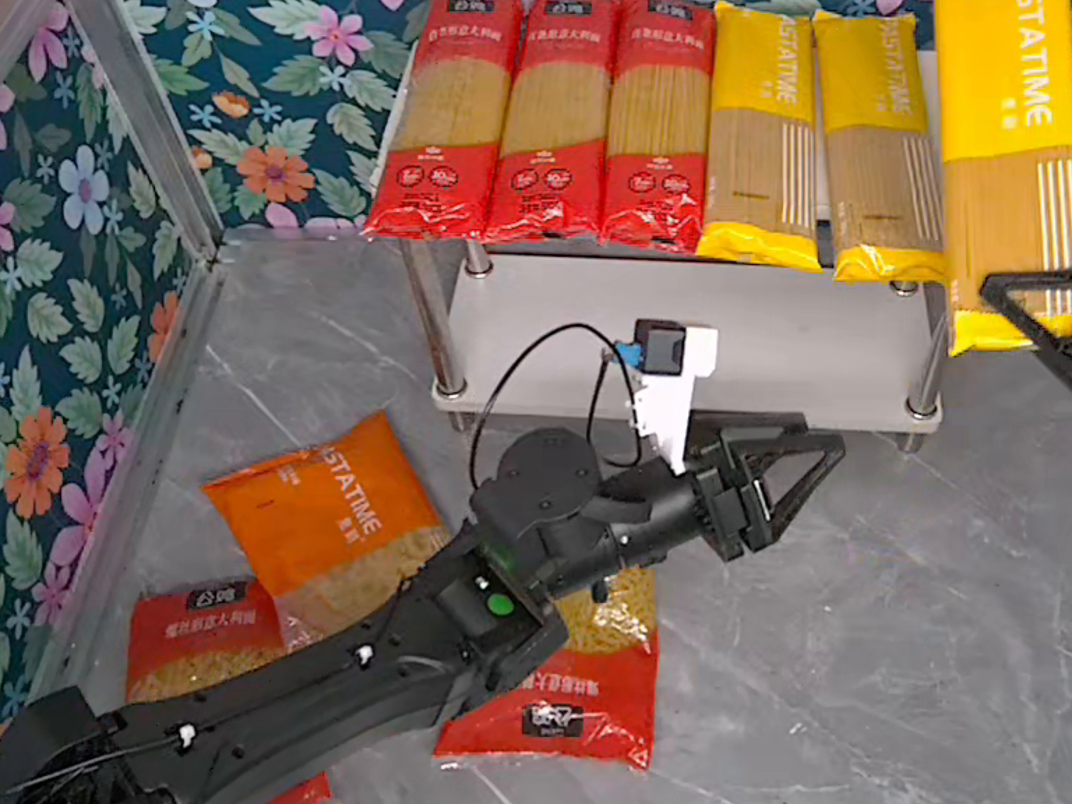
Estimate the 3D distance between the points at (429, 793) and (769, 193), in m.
0.559
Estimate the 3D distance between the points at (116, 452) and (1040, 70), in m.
0.980
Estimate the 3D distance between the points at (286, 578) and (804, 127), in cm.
58.7
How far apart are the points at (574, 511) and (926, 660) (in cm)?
50.1
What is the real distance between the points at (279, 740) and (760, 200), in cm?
46.2
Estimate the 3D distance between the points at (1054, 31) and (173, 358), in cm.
99.2
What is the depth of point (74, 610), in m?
0.993
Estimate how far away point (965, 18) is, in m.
0.677
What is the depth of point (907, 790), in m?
0.837
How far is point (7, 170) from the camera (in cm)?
91.7
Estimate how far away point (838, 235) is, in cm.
72.5
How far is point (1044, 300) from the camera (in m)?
0.605
